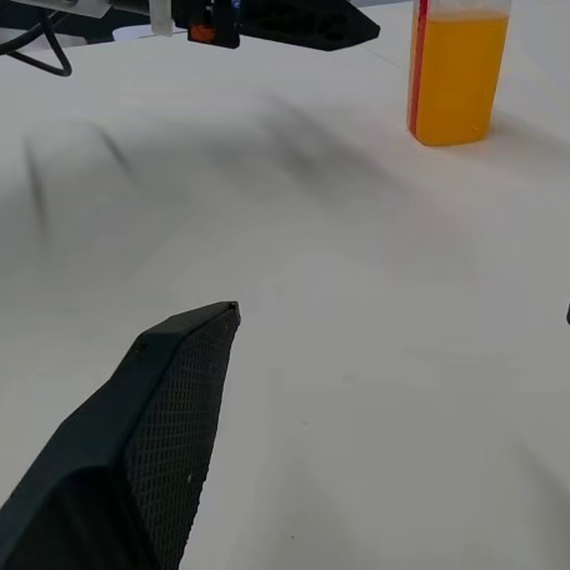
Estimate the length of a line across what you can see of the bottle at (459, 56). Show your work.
Physical size ≈ 6.2 cm
Endpoints: (411, 51), (502, 61)
Size in pixels = √((502 − 411)² + (61 − 51)²) = 92 px
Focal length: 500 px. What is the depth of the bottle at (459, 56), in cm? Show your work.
Distance = focal length × physical size ÷ size in pixels = 500 × 6.2 ÷ 92 = 33.7 cm
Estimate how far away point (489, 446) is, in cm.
16.6
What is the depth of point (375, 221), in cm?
28.1
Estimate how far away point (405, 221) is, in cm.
28.1
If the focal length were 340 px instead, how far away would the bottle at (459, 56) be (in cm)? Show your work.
Distance = focal length × physical size ÷ size in pixels = 340 × 6.2 ÷ 92 = 22.9 cm
